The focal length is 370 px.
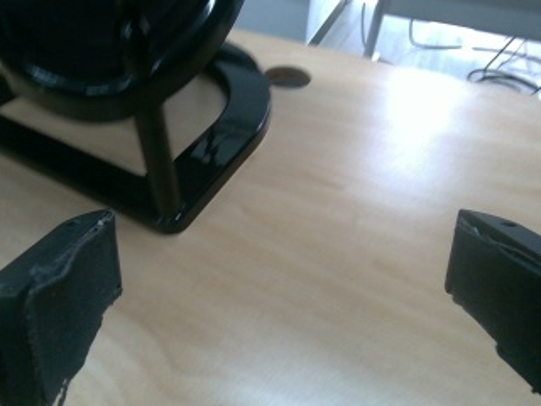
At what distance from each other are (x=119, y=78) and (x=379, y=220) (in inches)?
7.12

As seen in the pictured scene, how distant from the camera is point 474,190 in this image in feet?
0.913

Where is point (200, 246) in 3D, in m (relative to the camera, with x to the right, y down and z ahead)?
(-0.044, 0.027, 0.227)

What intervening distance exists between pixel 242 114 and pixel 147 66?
15.2 cm

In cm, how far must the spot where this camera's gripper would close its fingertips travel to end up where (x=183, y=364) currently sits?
10.9

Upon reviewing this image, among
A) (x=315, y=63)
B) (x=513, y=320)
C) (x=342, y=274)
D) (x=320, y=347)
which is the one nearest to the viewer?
(x=513, y=320)

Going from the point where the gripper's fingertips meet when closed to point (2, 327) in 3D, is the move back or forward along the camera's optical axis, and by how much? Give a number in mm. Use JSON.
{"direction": "back", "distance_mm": 57}

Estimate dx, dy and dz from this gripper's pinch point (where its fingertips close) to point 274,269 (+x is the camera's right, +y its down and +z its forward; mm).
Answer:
(-1, 33, 107)

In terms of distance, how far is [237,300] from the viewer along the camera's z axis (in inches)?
8.06

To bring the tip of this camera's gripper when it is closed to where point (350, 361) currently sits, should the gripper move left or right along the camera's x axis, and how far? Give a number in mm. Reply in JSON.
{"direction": "right", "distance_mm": 38}

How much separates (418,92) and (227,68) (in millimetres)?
190

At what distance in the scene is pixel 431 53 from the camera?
1921 mm

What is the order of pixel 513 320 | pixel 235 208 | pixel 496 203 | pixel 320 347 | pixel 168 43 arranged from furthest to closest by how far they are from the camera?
pixel 496 203 → pixel 235 208 → pixel 320 347 → pixel 168 43 → pixel 513 320

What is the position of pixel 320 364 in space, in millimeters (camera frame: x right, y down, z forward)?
(25, 81, 185)

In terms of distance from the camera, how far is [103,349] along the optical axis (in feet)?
0.595

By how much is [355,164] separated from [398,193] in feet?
0.129

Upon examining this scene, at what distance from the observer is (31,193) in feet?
0.804

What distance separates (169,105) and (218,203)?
0.128m

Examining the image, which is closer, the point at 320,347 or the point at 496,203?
the point at 320,347

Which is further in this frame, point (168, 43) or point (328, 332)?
point (328, 332)

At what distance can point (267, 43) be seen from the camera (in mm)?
431

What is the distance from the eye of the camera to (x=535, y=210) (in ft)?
0.884

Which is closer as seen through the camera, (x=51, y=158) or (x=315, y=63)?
(x=51, y=158)

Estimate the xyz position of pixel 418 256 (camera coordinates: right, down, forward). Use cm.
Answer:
(9.2, 3.3, 23.5)

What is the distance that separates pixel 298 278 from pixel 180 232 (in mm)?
80

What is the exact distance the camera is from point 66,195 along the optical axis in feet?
0.810

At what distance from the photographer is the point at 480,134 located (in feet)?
1.075
